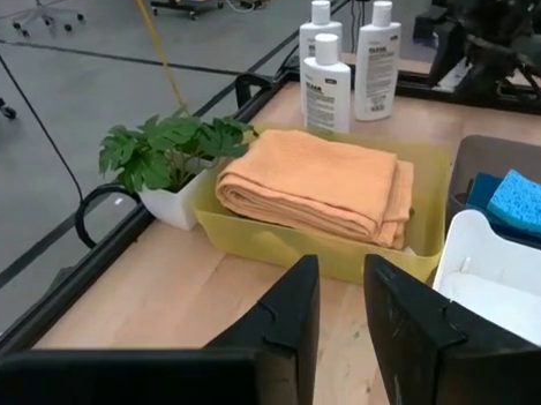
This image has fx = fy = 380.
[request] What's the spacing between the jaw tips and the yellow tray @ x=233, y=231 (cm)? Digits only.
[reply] 29.0
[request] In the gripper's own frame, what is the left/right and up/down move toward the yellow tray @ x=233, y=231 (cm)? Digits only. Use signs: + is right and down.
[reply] -8.3, 10.6
